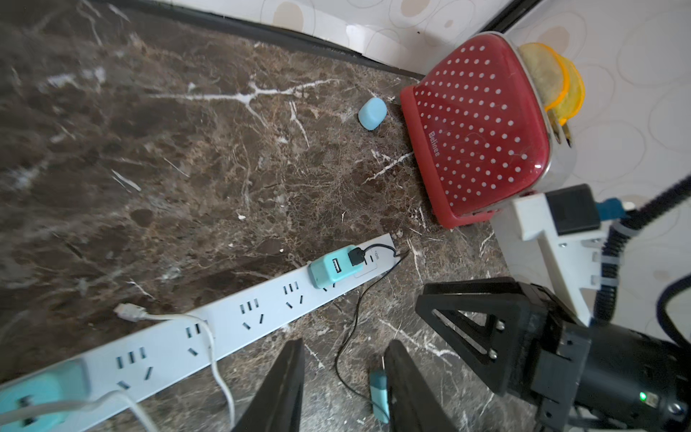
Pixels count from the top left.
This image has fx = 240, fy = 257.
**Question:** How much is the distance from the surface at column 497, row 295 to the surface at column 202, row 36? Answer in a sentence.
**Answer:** The surface at column 497, row 295 and the surface at column 202, row 36 sit about 0.420 meters from each other.

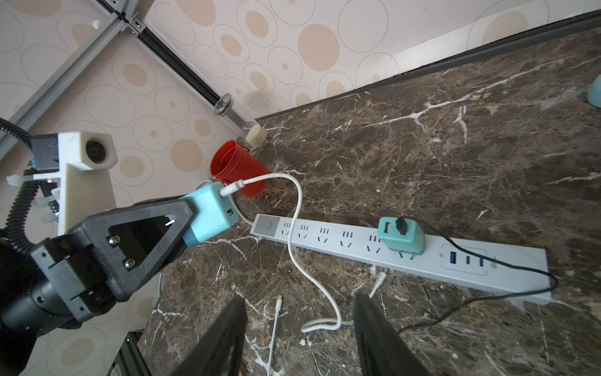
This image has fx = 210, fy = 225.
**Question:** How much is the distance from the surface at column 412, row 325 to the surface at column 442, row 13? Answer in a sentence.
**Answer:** The surface at column 412, row 325 and the surface at column 442, row 13 sit about 0.487 meters from each other.

